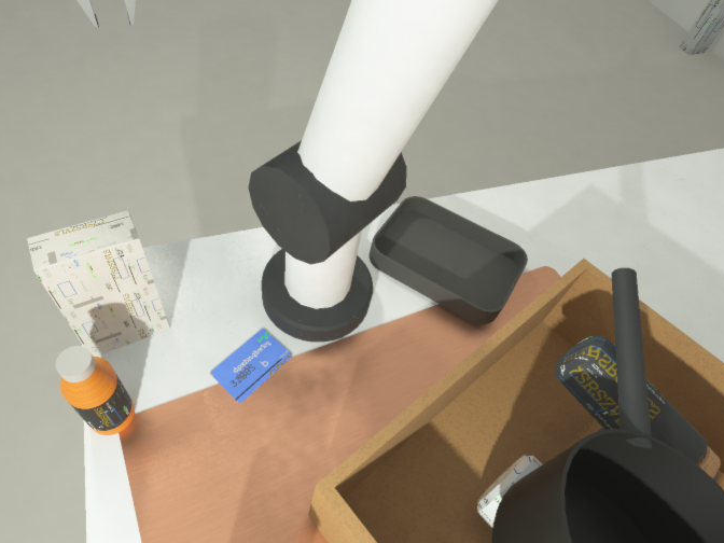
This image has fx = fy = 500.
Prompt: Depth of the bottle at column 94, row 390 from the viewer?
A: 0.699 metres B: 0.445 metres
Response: B: 0.445 metres

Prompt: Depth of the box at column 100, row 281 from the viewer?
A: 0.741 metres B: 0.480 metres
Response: B: 0.480 metres

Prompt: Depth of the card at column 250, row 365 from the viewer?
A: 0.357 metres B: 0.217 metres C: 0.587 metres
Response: C: 0.587 metres

